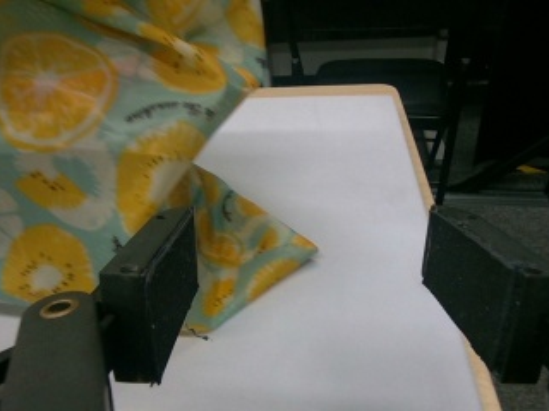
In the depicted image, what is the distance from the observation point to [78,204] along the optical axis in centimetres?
17.6

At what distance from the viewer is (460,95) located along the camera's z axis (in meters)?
0.94

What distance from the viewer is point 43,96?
0.16 metres

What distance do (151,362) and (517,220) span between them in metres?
1.40

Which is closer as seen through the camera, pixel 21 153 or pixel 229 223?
pixel 21 153

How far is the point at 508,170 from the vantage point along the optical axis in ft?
3.91

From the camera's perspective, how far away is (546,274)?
0.215ft

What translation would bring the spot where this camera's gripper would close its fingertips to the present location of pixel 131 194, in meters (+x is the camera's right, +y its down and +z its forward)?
(-0.075, -0.011, 0.056)

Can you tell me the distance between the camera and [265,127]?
1.294 feet

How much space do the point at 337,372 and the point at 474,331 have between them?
10.8 centimetres

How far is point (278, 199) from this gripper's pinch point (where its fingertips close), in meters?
0.18

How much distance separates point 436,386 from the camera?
0.16m

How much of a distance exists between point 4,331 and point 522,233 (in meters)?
1.33

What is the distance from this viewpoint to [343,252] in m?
0.24

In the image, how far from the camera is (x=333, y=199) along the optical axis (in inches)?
11.15

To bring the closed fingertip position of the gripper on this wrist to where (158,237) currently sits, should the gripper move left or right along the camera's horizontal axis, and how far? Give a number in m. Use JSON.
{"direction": "left", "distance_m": 0.035}

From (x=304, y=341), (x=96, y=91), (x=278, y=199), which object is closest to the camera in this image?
(x=96, y=91)

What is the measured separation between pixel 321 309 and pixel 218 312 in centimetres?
5.6

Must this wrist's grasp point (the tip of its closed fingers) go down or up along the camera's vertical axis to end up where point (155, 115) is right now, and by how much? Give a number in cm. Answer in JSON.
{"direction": "up", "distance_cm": 4.5}

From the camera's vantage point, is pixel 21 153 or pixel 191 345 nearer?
pixel 21 153

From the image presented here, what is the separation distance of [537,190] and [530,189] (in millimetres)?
21

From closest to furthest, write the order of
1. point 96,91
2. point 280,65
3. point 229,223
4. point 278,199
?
point 96,91 < point 229,223 < point 278,199 < point 280,65

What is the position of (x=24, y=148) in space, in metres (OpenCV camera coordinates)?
(-0.109, -0.025, 0.164)

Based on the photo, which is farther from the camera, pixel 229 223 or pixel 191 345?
pixel 229 223

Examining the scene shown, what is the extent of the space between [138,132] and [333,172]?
187 mm

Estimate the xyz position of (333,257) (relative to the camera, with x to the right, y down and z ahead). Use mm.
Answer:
(37, 33, 234)

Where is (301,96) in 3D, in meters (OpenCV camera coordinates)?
(0.033, -0.134, 0.458)
